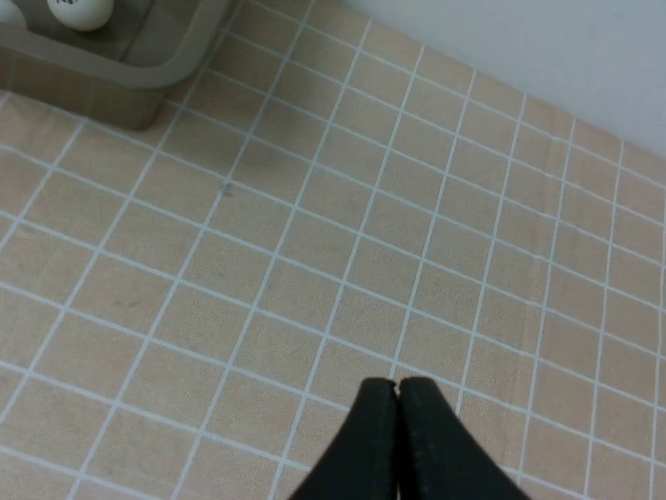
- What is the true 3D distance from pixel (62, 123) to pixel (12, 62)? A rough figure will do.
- Approximately 2 inches
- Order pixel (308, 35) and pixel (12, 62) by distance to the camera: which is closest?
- Pixel (12, 62)
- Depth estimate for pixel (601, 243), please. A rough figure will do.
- Approximately 19 inches
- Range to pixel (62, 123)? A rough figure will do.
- Approximately 16 inches
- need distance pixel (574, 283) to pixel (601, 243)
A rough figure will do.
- Approximately 2 inches
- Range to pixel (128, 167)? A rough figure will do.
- Approximately 16 inches
